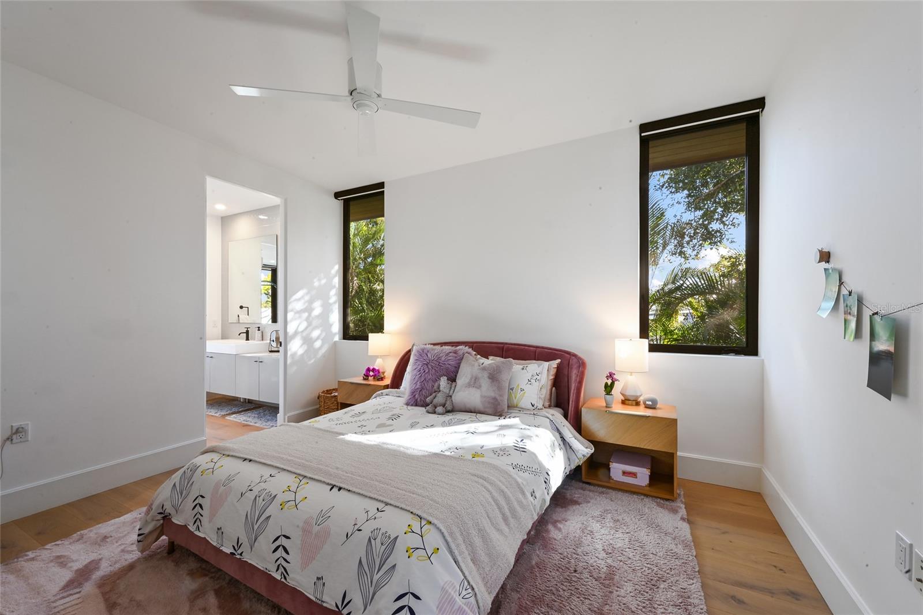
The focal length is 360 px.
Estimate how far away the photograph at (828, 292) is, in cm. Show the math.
Endpoints: (833, 267), (825, 317)
True size ≈ 21.0 cm
Size in pixels = √((833 − 825)² + (317 − 267)²) = 51 px
Depth = focal length × true size / size in pixels = 360 × 21.0 / 51 = 148.2 cm
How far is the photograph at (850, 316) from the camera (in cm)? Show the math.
Endpoints: (850, 291), (851, 341)
True size ≈ 18.2 cm
Size in pixels = √((851 − 850)² + (341 − 291)²) = 50 px
Depth = focal length × true size / size in pixels = 360 × 18.2 / 50 = 131.0 cm
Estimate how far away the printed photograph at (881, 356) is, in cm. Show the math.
Endpoints: (883, 315), (880, 395)
True size ≈ 25.9 cm
Size in pixels = √((883 − 880)² + (395 − 315)²) = 80 px
Depth = focal length × true size / size in pixels = 360 × 25.9 / 80 = 116.5 cm
